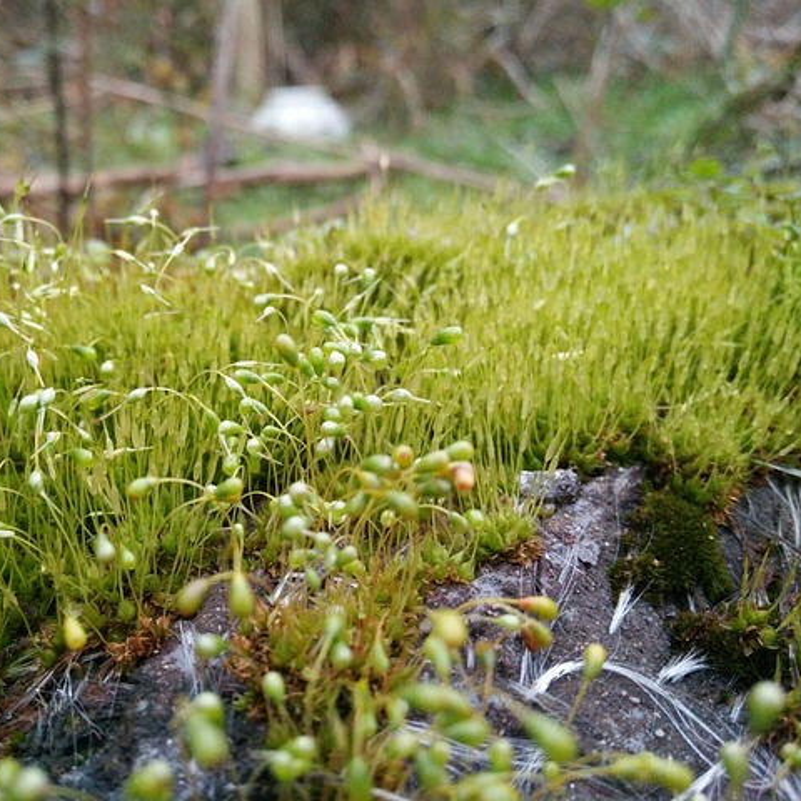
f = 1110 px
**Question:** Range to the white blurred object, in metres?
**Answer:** 2.56 m

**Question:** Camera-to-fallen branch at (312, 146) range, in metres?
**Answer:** 1.94 m

